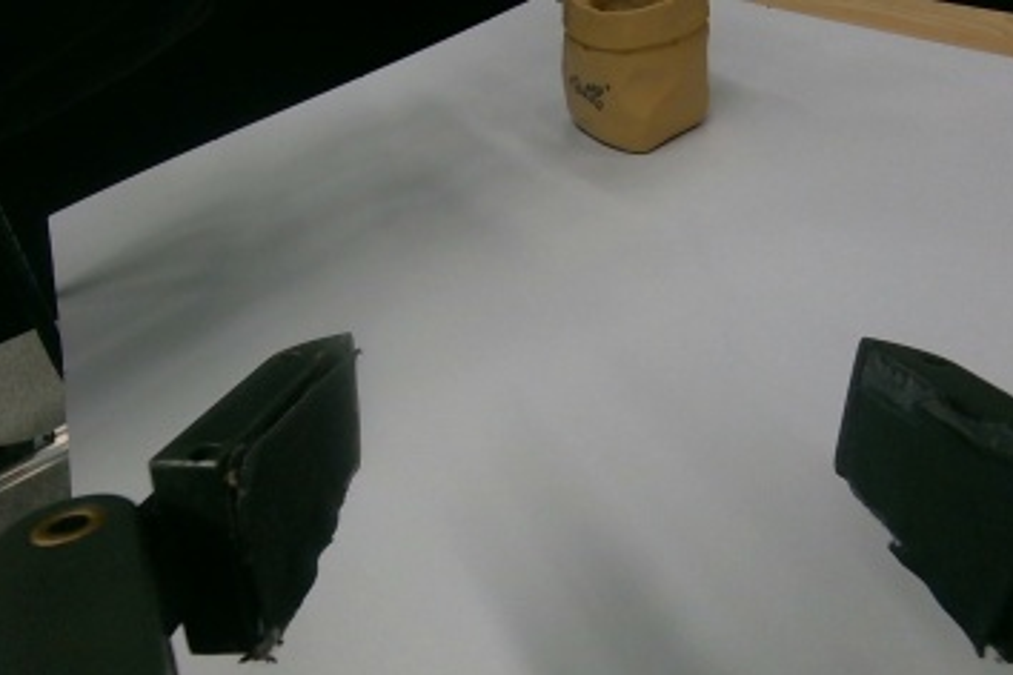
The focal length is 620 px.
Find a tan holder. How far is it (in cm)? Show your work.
Position in the image: (636, 92)
Edge pixels: (565, 75), (705, 75)
Span in pixels = 705 - 565 = 140 px
Real span ≈ 7.4 cm
Distance = focal length · real span / span in pixels = 620 · 7.4 / 140 = 32.8 cm
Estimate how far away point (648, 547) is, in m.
0.191
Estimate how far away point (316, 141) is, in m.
0.438
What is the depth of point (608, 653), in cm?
17.3
